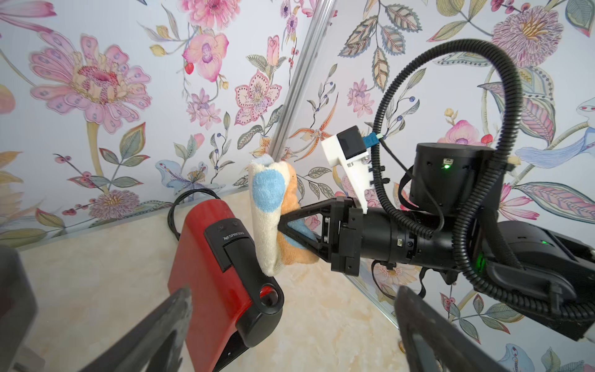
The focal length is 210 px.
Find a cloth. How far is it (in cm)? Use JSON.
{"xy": [271, 177], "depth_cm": 22.4}
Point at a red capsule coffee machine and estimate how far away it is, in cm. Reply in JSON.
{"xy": [236, 296], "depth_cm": 25.6}
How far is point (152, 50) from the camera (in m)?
0.38
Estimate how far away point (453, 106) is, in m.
0.46
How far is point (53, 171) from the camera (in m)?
0.37
